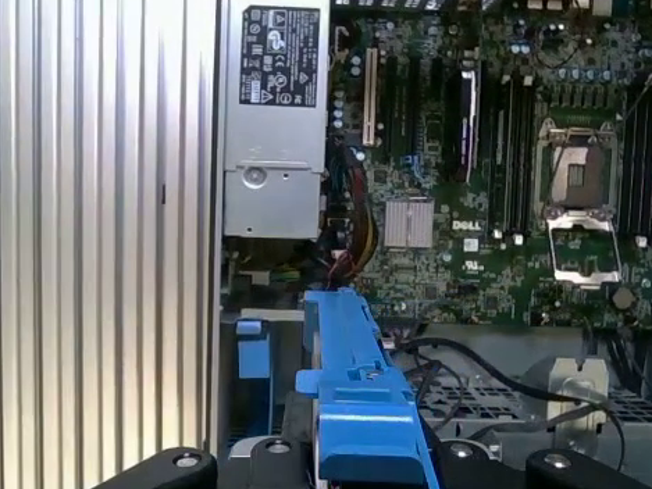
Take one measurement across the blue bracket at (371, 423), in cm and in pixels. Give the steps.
Real size ≈ 2.1 cm
Edge pixels: (317, 434), (418, 415)
Size in the image = √((418 − 317)² + (434 − 415)²) = 103 px
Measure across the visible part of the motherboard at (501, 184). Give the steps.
Real size ≈ 29.3 cm
Edge pixels: (498, 324), (505, 10)
Size in the image = √((505 − 498)² + (324 − 10)²) = 314 px
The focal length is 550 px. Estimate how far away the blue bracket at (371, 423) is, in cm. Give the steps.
Depth = focal length × real size / size in the image = 550 × 2.1 / 103 = 11.2 cm
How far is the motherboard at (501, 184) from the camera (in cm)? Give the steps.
Depth = focal length × real size / size in the image = 550 × 29.3 / 314 = 51.3 cm
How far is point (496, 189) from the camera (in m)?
0.515
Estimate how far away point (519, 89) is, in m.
0.507
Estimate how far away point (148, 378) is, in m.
0.549
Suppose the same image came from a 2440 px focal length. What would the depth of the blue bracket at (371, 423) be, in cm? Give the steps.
Depth = focal length × real size / size in the image = 2440 × 2.1 / 103 = 49.7 cm
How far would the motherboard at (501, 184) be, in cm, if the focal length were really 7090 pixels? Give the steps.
Depth = focal length × real size / size in the image = 7090 × 29.3 / 314 = 661.6 cm
